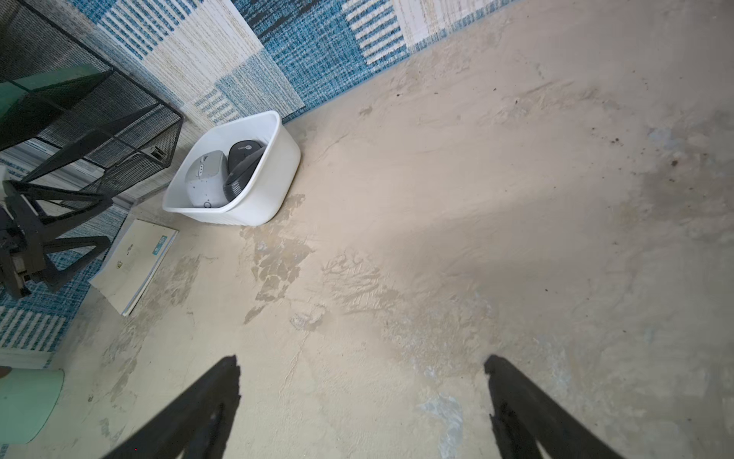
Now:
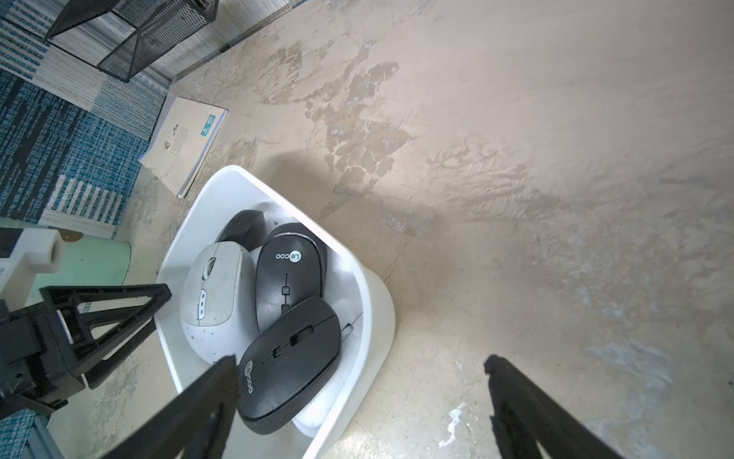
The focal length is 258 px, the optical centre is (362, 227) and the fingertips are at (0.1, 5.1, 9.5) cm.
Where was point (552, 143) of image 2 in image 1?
[392, 251]
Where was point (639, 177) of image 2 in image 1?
[437, 273]
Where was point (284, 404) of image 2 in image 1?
out of view
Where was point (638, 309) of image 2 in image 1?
[442, 368]
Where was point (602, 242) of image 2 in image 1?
[421, 321]
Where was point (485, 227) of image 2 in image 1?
[356, 317]
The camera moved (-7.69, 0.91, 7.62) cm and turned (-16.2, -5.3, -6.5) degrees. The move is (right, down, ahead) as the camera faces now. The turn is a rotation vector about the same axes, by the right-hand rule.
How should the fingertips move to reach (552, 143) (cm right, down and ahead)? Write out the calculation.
Same point in image 1: (392, 251)
Lens distortion: small
Corrected for the turn = (392, 251) rotated by (16.2, 5.3, 6.5) degrees = (418, 182)
Shift in x = 418 − 552 = -134 px
Pixels from centre = 418 − 362 = 56 px
Depth = (focal length × move right − pixels from centre × move ahead) ÷ shift = (258 × (-7.69) − 56 × 7.62) ÷ (-134) = (-1984.02 − 426.72) ÷ (-134) = -2410.74 ÷ (-134) = 18.0 cm
Right of the camera ≈ 13.3 cm
Down from the camera ≈ -5.5 cm
From the fingertips = (right, down, depth) − fingertips = (13.3, -5.5, 18.0) − (0.1, 5.1, 9.5) = (13.2, -10.6, 8.5) cm
Between the fingers? no
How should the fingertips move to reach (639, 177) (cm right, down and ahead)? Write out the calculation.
Same point in image 1: (437, 273)
Lens distortion: small
Corrected for the turn = (437, 273) rotated by (16.2, 5.3, 6.5) degrees = (461, 210)
Shift in x = 461 − 639 = -178 px
Pixels from centre = 461 − 362 = 99 px
Depth = (focal length × move right − pixels from centre × move ahead) ÷ shift = (258 × (-7.69) − 99 × 7.62) ÷ (-178) = (-1984.02 − 754.38) ÷ (-178) = -2738.4 ÷ (-178) = 15.4 cm
Right of the camera ≈ 16.6 cm
Down from the camera ≈ -2.7 cm
From the fingertips = (right, down, depth) − fingertips = (16.6, -2.7, 15.4) − (0.1, 5.1, 9.5) = (16.5, -7.8, 5.9) cm
Between the fingers? no
